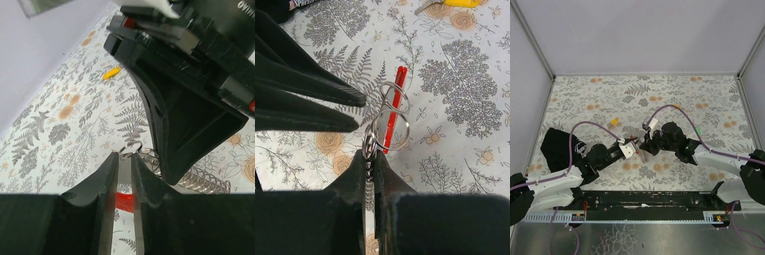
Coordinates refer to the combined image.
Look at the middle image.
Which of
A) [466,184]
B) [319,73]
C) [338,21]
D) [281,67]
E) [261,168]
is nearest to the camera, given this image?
[281,67]

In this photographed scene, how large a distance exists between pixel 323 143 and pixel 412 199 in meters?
0.25

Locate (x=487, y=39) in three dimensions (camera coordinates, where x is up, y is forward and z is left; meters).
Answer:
(0.111, 0.270, -0.133)

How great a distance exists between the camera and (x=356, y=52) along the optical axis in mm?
295

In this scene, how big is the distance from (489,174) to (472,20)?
0.652ft

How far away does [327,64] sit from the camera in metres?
0.30

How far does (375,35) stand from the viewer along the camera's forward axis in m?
0.30

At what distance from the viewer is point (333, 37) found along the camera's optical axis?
1.006 feet

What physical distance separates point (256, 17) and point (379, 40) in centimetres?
20.6

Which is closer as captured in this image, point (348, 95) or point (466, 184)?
point (348, 95)

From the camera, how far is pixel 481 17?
0.913 feet

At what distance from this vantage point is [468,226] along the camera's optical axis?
0.102ft

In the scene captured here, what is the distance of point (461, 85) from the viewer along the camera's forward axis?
0.26 metres

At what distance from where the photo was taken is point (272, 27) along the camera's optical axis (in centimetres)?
10.9

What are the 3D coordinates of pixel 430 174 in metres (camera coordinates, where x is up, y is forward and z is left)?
(-0.054, 0.242, -0.055)

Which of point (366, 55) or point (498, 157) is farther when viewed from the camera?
point (366, 55)

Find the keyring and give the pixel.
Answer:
[397, 95]

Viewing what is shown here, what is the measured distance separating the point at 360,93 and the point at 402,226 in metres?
0.07
